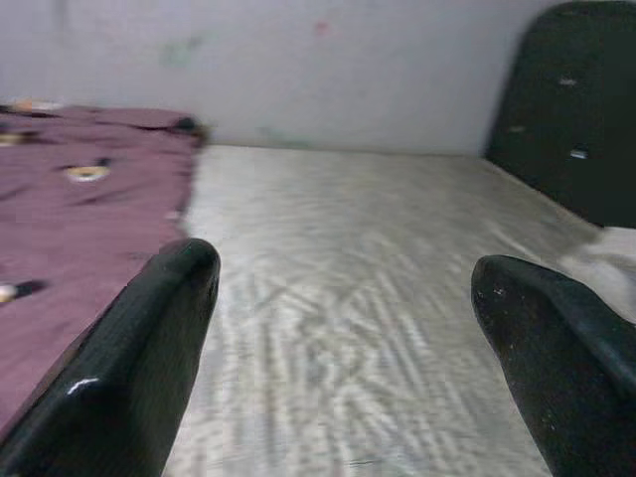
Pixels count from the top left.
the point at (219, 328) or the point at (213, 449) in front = point at (213, 449)
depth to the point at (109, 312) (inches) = 2.7
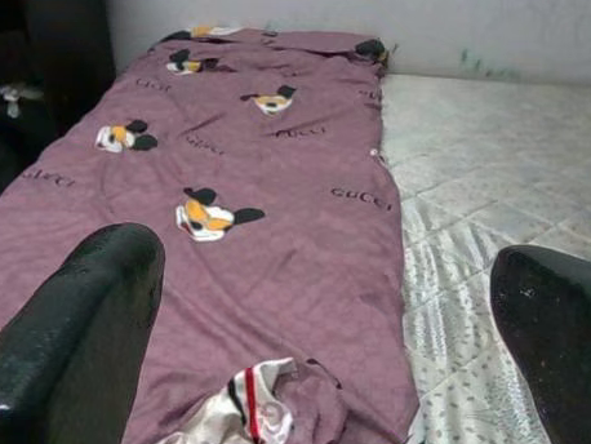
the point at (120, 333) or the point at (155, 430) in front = point at (120, 333)
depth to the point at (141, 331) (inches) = 3.6
